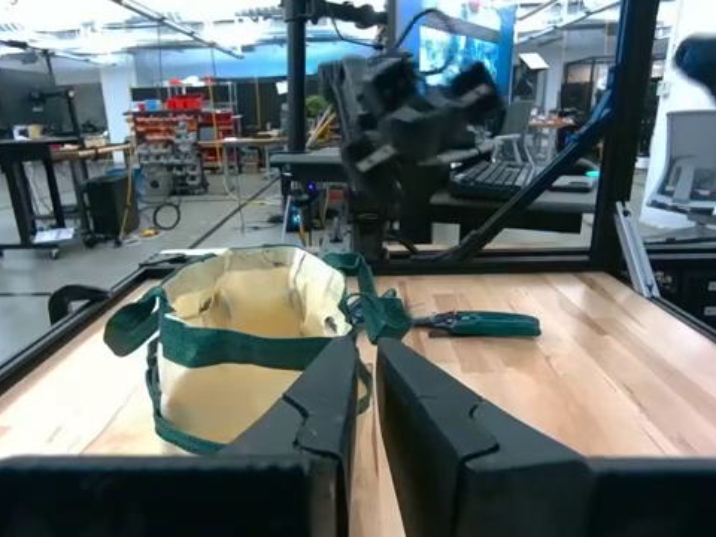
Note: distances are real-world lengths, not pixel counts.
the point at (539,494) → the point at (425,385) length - 3.8 cm
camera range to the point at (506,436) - 6.5 cm
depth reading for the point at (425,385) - 8.1 cm
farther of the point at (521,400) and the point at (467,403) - the point at (521,400)
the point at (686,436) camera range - 37.4 cm
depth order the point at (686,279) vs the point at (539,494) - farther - the point at (686,279)
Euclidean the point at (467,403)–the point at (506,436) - 1.0 cm
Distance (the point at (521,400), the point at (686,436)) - 11.6 cm
